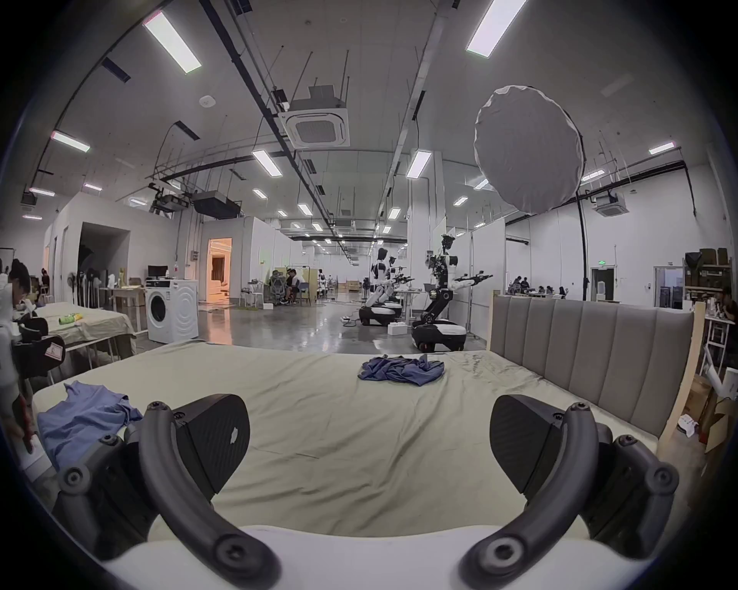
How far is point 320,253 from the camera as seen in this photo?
25.958 ft

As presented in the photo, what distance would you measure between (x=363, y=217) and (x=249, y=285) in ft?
16.34

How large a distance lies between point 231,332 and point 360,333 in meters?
2.23

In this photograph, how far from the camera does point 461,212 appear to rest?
7.95 metres

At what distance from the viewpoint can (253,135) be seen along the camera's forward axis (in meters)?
4.46

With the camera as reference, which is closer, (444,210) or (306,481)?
(306,481)

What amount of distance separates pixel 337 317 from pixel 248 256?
401.0cm

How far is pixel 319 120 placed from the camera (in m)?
2.53

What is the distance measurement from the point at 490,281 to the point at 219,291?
798.0 cm

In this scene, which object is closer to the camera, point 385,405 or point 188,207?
point 385,405

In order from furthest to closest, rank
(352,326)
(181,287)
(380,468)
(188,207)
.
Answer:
(188,207), (352,326), (181,287), (380,468)

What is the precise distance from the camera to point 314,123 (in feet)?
8.49

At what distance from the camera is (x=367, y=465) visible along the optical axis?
0.37 metres

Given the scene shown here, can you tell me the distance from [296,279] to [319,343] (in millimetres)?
4431

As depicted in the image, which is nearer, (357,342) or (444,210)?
(357,342)

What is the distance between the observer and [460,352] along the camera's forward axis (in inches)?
46.49

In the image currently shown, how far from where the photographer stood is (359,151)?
6088 millimetres

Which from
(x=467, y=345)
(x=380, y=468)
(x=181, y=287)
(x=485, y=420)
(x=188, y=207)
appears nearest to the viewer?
(x=380, y=468)

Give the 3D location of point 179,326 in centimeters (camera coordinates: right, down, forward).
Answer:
(-246.5, 40.5, 213.0)

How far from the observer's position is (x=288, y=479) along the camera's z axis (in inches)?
11.95

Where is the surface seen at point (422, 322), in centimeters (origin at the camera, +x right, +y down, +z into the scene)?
(69.7, 35.1, 278.9)

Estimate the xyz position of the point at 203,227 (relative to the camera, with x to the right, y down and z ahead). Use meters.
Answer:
(-5.944, -2.466, 6.189)

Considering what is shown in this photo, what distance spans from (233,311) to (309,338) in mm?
3394
